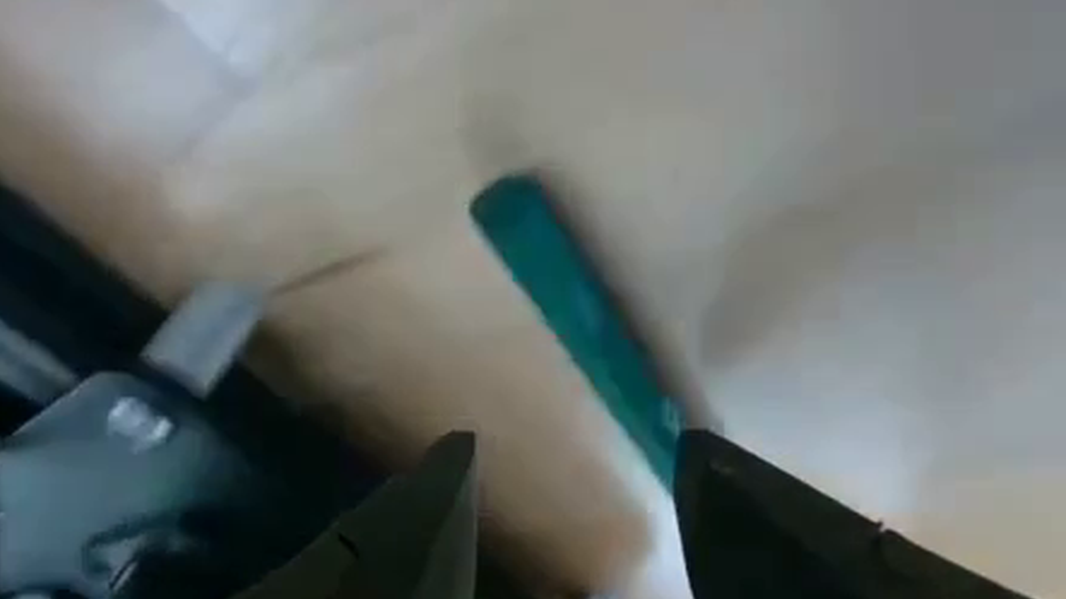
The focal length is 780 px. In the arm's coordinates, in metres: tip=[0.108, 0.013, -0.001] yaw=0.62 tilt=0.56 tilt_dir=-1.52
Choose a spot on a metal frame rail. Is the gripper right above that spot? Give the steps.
Metal frame rail: at (87, 451)
Where the gripper would land: (591, 417)
Gap right in the picture ≈ -0.082 m
Gap up in the picture ≈ -0.017 m
Picture right, in the arm's axes = (cos(yaw), sin(yaw)) = (cos(0.62), sin(0.62)) = (0.814, 0.581)
Picture up, in the arm's axes = (-sin(yaw), cos(yaw)) = (-0.581, 0.814)
Move = gap right · picture right + gap up · picture up = -0.082 · (0.814, 0.581) + (-0.017) · (-0.581, 0.814) = (-0.057, -0.061) m
Target = tip + move = (0.108, 0.013) + (-0.057, -0.061) = (0.051, -0.048) m
Length of the move = √((-0.057)² + (-0.061)²) = 0.083 m
Lined up (within 0.02 m)? 0.083 ≥ 0.02, so no
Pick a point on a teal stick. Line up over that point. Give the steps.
Teal stick: at (566, 330)
Where the gripper would land: (591, 417)
Gap right in the picture ≈ -0.004 m
Gap up in the picture ≈ 0.022 m
Picture right, in the arm's axes = (cos(yaw), sin(yaw)) = (cos(0.62), sin(0.62)) = (0.814, 0.581)
Picture up, in the arm's axes = (-sin(yaw), cos(yaw)) = (-0.581, 0.814)
Move = gap right · picture right + gap up · picture up = -0.004 · (0.814, 0.581) + 0.022 · (-0.581, 0.814) = (-0.016, 0.016) m
Target = tip + move = (0.108, 0.013) + (-0.016, 0.016) = (0.092, 0.029) m
Length of the move = √((-0.016)² + 0.016²) = 0.023 m
Lined up before moving (within 0.02 m)? 0.023 ≥ 0.02, so no
